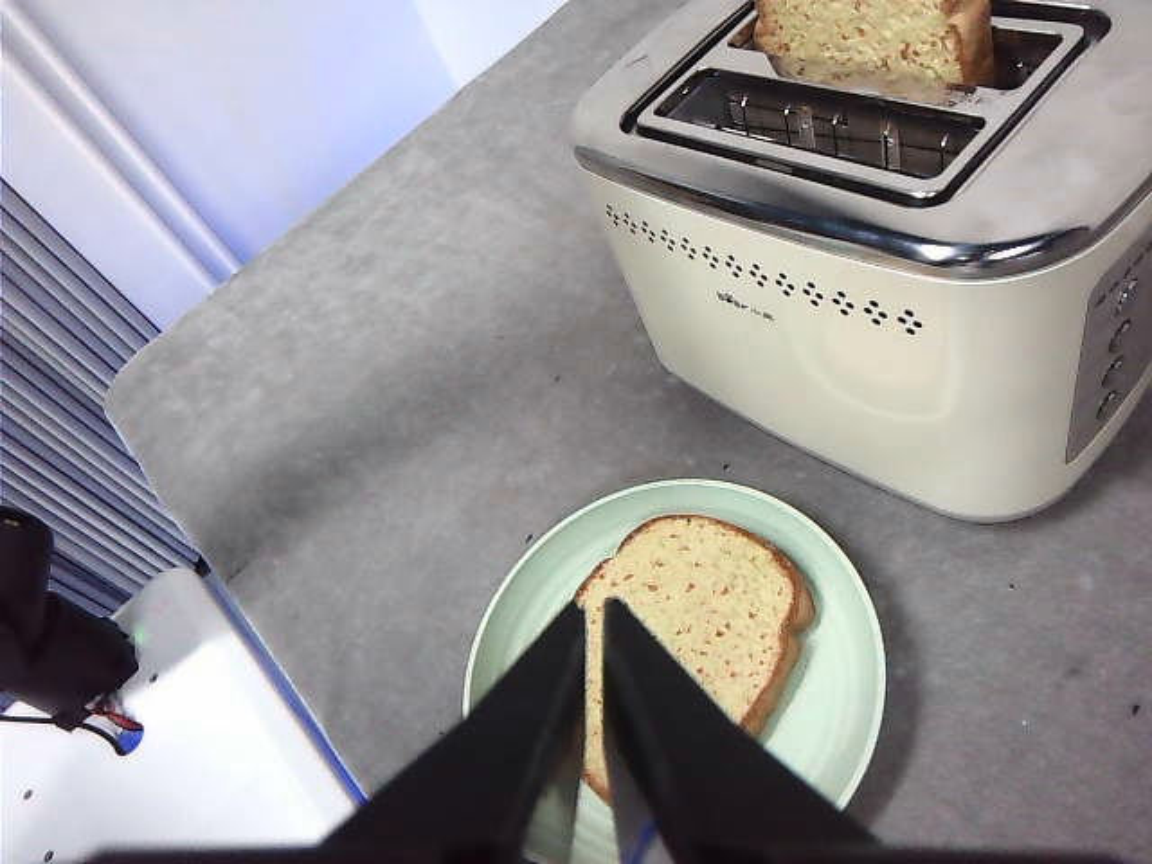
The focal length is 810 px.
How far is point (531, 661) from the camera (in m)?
0.10
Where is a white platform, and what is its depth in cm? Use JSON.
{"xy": [229, 769], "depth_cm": 45.0}
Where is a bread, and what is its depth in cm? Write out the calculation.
Location: (890, 45)
Edge pixels: (760, 49), (990, 49)
Size in pixels = 990 - 760 = 230 px
True size ≈ 10.3 cm
Depth = focal length · true size / size in pixels = 810 · 10.3 / 230 = 36.3 cm
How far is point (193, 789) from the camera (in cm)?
45.2
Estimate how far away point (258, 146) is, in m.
1.39
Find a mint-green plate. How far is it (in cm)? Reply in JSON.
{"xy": [821, 733], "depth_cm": 35.3}
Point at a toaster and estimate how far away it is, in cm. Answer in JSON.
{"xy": [906, 283], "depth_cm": 27.6}
